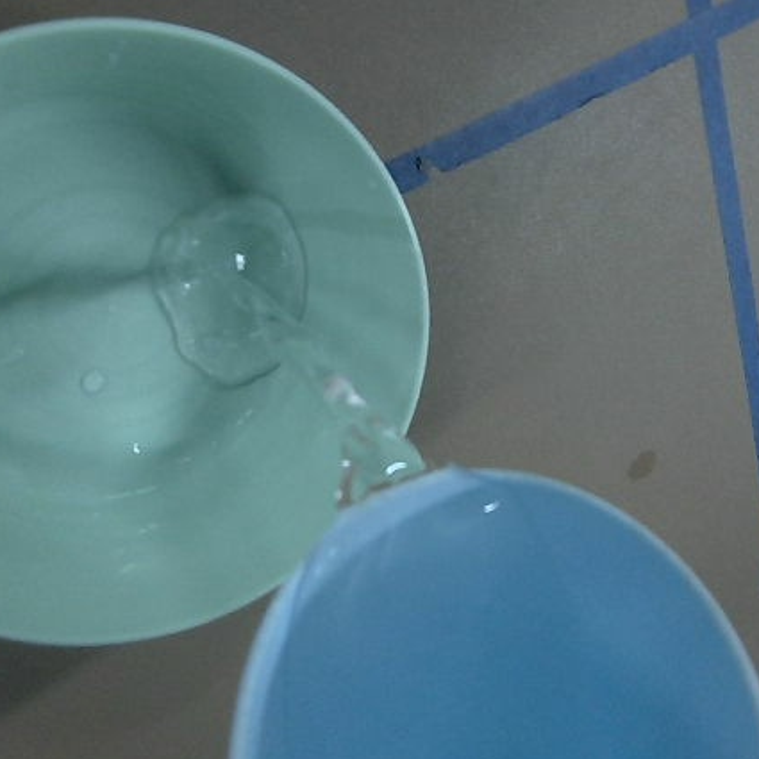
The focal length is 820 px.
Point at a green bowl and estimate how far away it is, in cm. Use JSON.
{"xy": [54, 484], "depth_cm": 18.6}
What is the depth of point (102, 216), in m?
0.181
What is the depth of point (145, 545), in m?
0.183
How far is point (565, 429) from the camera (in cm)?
27.2
